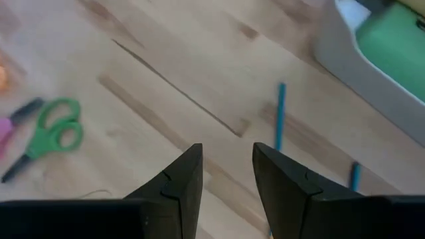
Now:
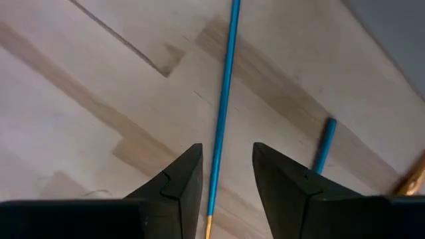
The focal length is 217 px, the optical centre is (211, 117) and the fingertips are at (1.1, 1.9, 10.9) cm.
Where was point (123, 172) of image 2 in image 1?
[211, 202]
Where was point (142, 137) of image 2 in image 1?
[225, 177]
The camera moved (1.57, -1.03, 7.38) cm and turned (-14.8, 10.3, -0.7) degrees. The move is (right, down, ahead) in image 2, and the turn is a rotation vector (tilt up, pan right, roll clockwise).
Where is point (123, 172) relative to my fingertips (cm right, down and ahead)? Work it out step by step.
Same point in image 1: (211, 202)
Lens distortion: small
With the camera's turn undone = (211, 202) rotated by (14.8, -10.3, 0.7) degrees = (172, 143)
Parallax in x = 172 - 123 = 49 px
Pixels from centre = 172 - 211 = -39 px
Depth = (focal length · move right - pixels from centre · move ahead) / parallax = (217 · 1.57 - (-39) · 7.38) / 49 = (340.69 - (-287.82)) / 49 = 628.51 / 49 = 12.8 cm
Right of the camera = (x - centre x) · depth / focal length = (123 - 211) · 12.8 / 217 = -5.2 cm
Down from the camera = (y - centre y) · depth / focal length = (172 - 117) · 12.8 / 217 = 3.2 cm
Offset = (right, down, depth) - fingertips = (-5.2, 3.2, 12.8) - (1.1, 1.9, 10.9) = (-6.3, 1.3, 1.9) cm
Between the fingers? no
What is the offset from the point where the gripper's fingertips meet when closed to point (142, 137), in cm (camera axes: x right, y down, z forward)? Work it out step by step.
Same point in image 1: (225, 177)
Lens distortion: small
With the camera's turn undone = (225, 177) rotated by (14.8, -10.3, 0.7) degrees = (185, 119)
Parallax in x = 185 - 142 = 43 px
Pixels from centre = 185 - 211 = -26 px
Depth = (focal length · move right - pixels from centre · move ahead) / parallax = (217 · 1.57 - (-26) · 7.38) / 43 = (340.69 - (-191.88)) / 43 = 532.57 / 43 = 12.4 cm
Right of the camera = (x - centre x) · depth / focal length = (142 - 211) · 12.4 / 217 = -3.9 cm
Down from the camera = (y - centre y) · depth / focal length = (137 - 117) · 12.4 / 217 = 1.1 cm
Offset = (right, down, depth) - fingertips = (-3.9, 1.1, 12.4) - (1.1, 1.9, 10.9) = (-5.0, -0.8, 1.5) cm
Between the fingers? no
